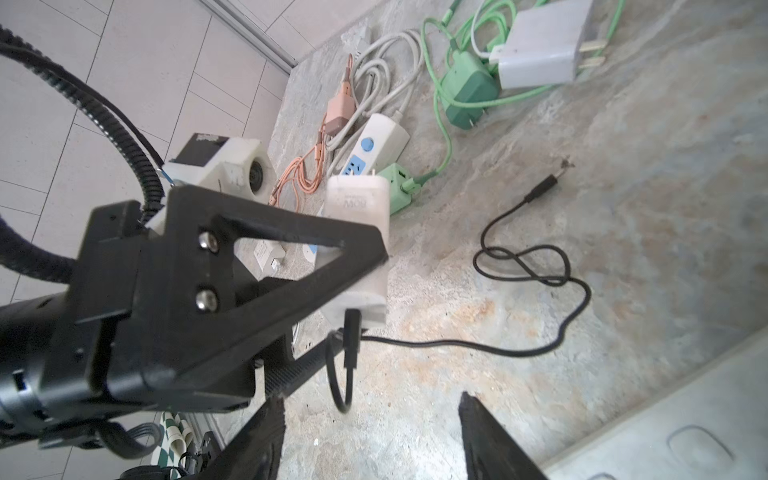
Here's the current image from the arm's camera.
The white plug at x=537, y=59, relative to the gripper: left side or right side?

right

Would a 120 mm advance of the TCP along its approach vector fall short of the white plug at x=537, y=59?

yes

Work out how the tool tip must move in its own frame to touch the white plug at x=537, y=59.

121 mm right, 120 mm up, 179 mm forward

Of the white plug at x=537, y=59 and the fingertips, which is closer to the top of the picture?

the white plug at x=537, y=59

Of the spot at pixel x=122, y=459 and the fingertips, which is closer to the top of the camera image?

the fingertips

